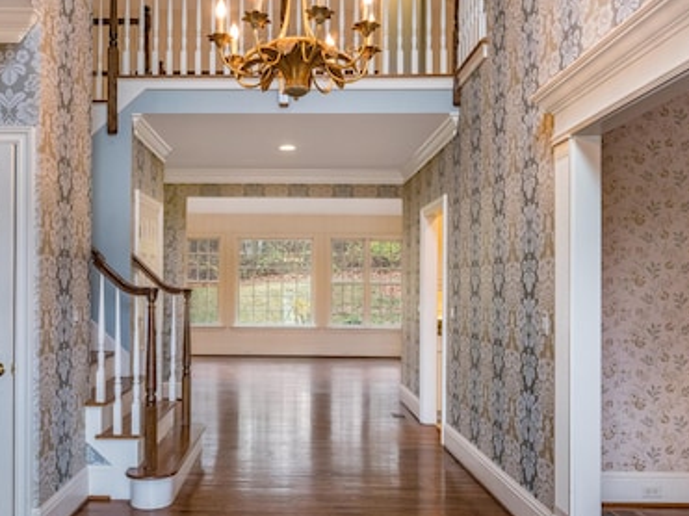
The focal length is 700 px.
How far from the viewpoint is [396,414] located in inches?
279

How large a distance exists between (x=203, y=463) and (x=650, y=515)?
2897 millimetres

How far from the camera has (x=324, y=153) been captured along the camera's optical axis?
23.5 ft

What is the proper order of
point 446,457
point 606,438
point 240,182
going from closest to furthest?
point 606,438 → point 446,457 → point 240,182

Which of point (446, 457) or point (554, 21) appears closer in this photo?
point (554, 21)

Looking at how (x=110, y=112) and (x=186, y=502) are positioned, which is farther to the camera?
(x=110, y=112)

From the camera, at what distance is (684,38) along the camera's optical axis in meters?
2.40

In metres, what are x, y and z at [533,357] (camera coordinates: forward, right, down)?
(3.77, 0.98, 0.52)

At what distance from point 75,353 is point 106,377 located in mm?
1122

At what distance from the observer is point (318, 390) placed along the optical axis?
8443 mm

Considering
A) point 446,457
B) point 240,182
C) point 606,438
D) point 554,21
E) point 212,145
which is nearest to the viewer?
point 554,21

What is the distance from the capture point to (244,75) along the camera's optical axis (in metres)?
3.56

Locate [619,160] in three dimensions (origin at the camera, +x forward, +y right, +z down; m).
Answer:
(4.52, 1.68, -0.60)

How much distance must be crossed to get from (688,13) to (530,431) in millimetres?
2249

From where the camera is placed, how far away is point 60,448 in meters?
3.67

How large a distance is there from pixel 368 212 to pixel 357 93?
6656mm

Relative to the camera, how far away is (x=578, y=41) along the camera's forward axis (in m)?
3.25

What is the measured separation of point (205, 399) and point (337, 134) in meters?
3.36

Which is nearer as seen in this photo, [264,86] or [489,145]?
[264,86]

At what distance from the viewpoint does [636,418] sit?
14.7 ft

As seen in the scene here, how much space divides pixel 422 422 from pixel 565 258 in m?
3.71

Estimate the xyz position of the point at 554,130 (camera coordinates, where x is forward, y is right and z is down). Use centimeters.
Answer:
(352, 101, -62)

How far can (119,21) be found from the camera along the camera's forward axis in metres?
5.20
